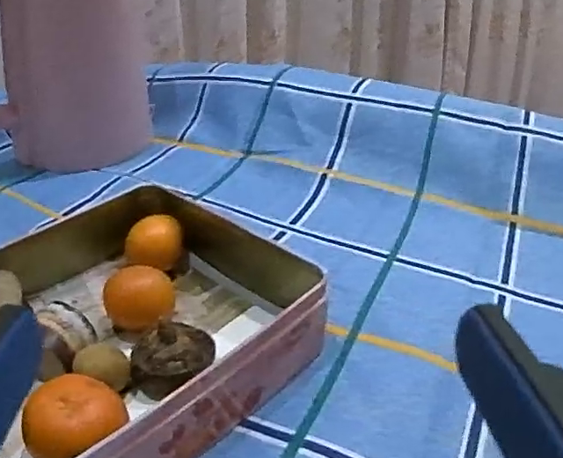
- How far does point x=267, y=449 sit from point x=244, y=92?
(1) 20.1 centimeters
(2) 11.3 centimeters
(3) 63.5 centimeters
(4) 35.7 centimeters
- (4)
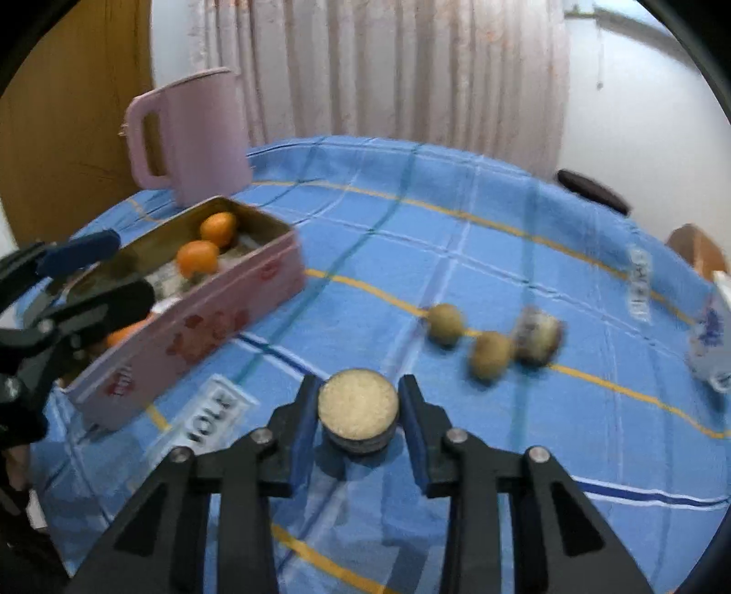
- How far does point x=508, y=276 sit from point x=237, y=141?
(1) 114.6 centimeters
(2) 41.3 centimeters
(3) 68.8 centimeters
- (2)
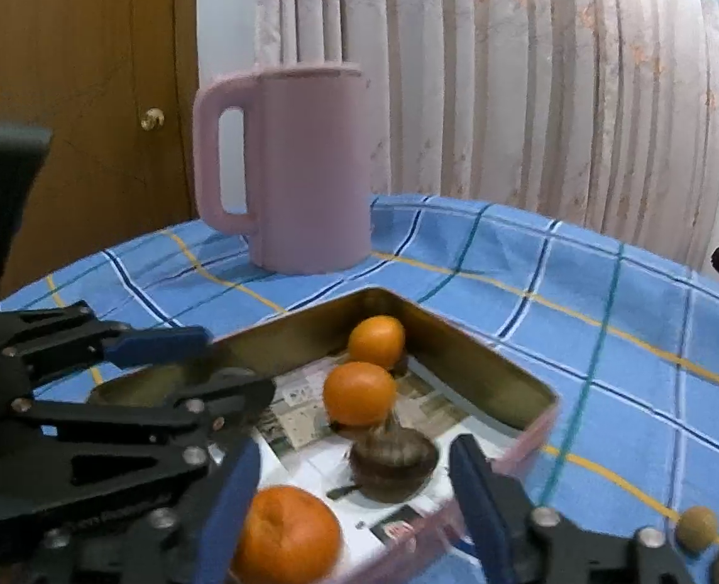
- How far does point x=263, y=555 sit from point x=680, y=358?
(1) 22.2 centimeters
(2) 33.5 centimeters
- (2)
